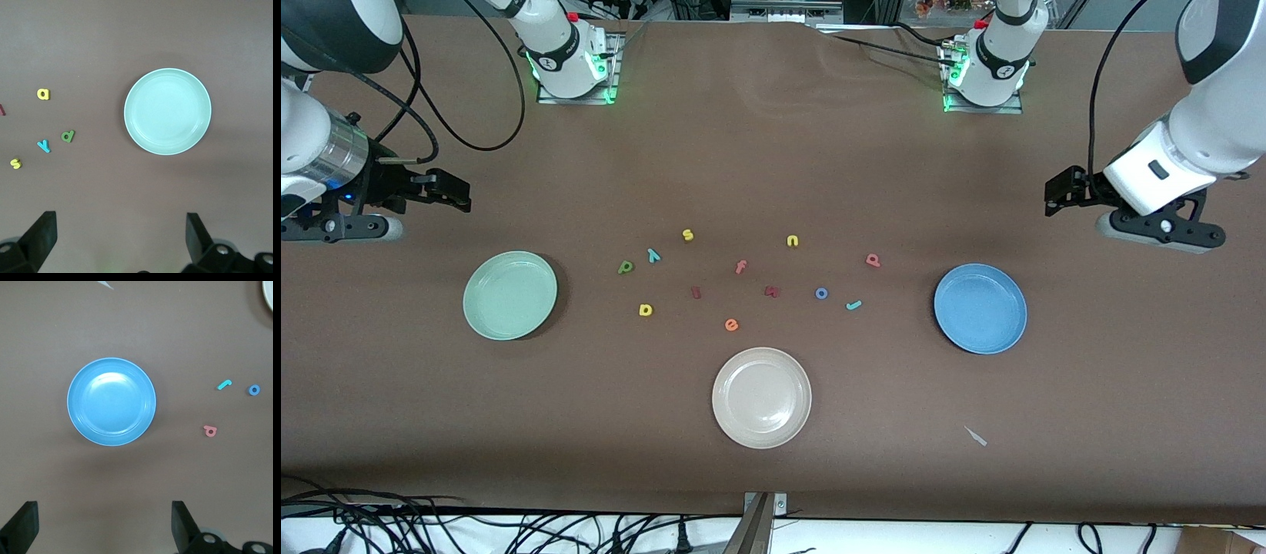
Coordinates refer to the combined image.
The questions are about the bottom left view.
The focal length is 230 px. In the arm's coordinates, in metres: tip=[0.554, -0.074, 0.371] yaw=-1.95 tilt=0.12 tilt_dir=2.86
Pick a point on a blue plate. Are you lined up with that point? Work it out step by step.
Blue plate: pixel (112, 401)
Spot straight below the gripper: (113, 414)
Error right in the image ≈ -0.003 m
Error up in the image ≈ 0.029 m
Image right, in the arm's axes = (cos(yaw), sin(yaw)) = (cos(-1.95), sin(-1.95)) = (-0.370, -0.929)
Image up, in the arm's axes = (-sin(yaw), cos(yaw)) = (0.929, -0.370)
Move = error right × image right + error up × image up = -0.003 × (-0.370, -0.929) + 0.029 × (0.929, -0.370) = (0.028, -0.008) m
New position = tip + move = (0.554, -0.074) + (0.028, -0.008) = (0.582, -0.082) m
Length of the move = √(0.028² + (-0.008)²) = 0.029 m
Lined up (within 0.02 m)? 0.029 ≥ 0.02, so no
